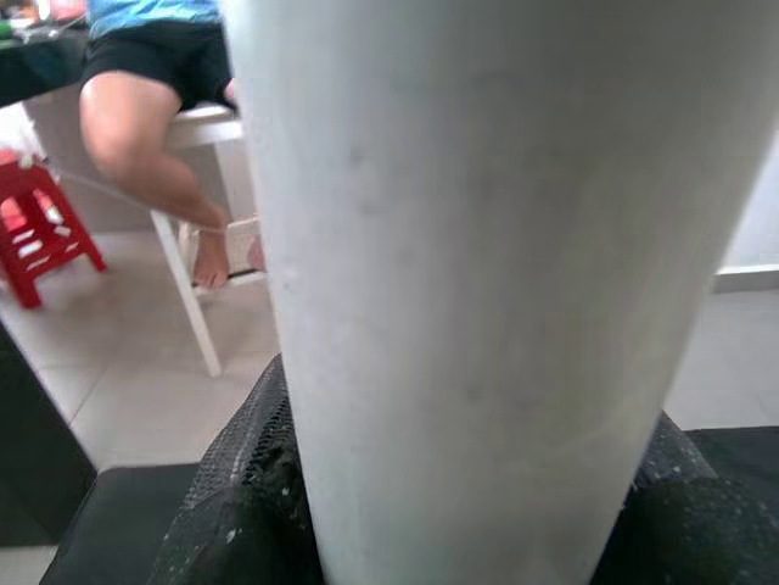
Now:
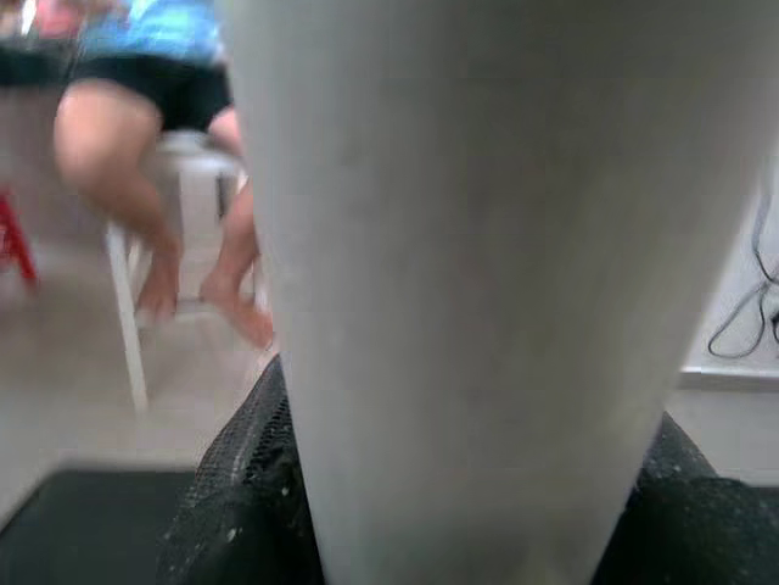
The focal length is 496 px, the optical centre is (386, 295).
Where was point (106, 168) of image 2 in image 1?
[135, 154]
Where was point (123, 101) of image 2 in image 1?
[138, 84]
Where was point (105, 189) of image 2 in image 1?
[138, 175]
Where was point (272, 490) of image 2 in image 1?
on the gripper
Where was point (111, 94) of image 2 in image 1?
[125, 78]
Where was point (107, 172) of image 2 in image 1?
[137, 158]
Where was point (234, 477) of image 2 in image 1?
on the gripper
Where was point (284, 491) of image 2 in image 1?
on the gripper
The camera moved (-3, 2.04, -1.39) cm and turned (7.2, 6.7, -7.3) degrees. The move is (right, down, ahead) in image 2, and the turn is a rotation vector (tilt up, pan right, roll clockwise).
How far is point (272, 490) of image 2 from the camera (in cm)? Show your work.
Match in image 1: it moves with the camera, so can't triangulate
Depth by eye ≈ 6.0 cm
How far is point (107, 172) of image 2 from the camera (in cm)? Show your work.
Match in image 1: (137, 158)
Lens distortion: small
Corrected for the turn = (137, 158) rotated by (-7.2, -6.7, 7.3) degrees = (86, 181)
Parallax in x = 86 − 107 = -21 px
Pixels from centre = 86 − 386 = -300 px
Depth = (focal length × move right − pixels from centre × move ahead) ÷ parallax = (496 × (-3) − (-300) × (-1.39)) ÷ (-21) = (-1488 − 417) ÷ (-21) = -1905 ÷ (-21) = 90.7 cm
